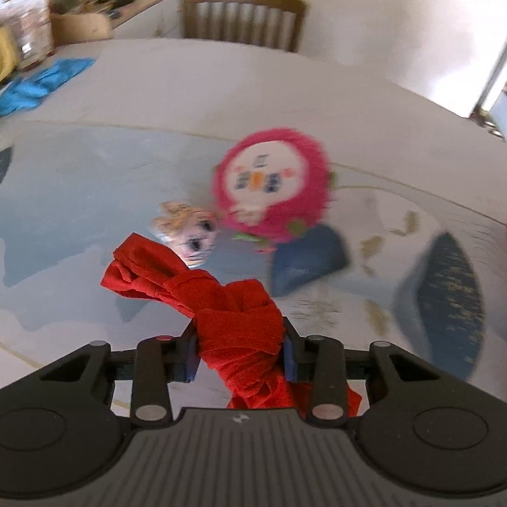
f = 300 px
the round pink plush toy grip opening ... 9.6 centimetres
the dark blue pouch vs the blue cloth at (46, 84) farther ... the blue cloth
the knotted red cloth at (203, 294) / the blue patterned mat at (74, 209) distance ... 21.7 centimetres
